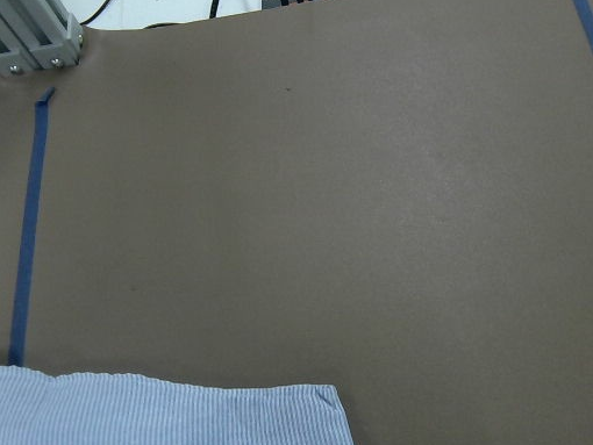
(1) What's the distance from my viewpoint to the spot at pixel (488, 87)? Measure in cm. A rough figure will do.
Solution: About 37 centimetres
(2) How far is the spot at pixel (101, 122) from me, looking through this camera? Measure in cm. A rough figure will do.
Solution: About 40 centimetres
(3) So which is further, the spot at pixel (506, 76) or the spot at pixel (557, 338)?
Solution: The spot at pixel (506, 76)
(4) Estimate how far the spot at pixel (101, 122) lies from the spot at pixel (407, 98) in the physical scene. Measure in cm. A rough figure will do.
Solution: About 22 centimetres
